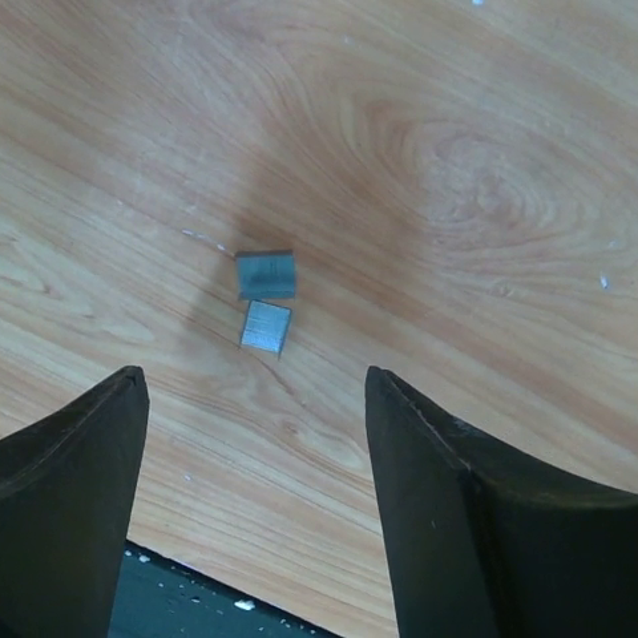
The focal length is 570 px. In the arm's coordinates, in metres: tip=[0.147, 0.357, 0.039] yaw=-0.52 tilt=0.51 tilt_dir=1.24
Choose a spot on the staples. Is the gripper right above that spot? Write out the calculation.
Staples: pixel (266, 275)
Going straight down, the gripper lands at: (246, 345)
Offset right in the image ≈ 0.006 m
Offset up in the image ≈ 0.022 m
Image right, in the arm's axes = (cos(yaw), sin(yaw)) = (cos(-0.52), sin(-0.52)) = (0.868, -0.497)
Image up, in the arm's axes = (-sin(yaw), cos(yaw)) = (0.497, 0.868)
Move = offset right × image right + offset up × image up = 0.006 × (0.868, -0.497) + 0.022 × (0.497, 0.868) = (0.016, 0.016) m
Goal = tip + move = (0.147, 0.357) + (0.016, 0.016) = (0.163, 0.373) m
Distance to move = √(0.016² + 0.016²) = 0.023 m
Lined up (within 0.02 m)? 0.023 ≥ 0.02, so no
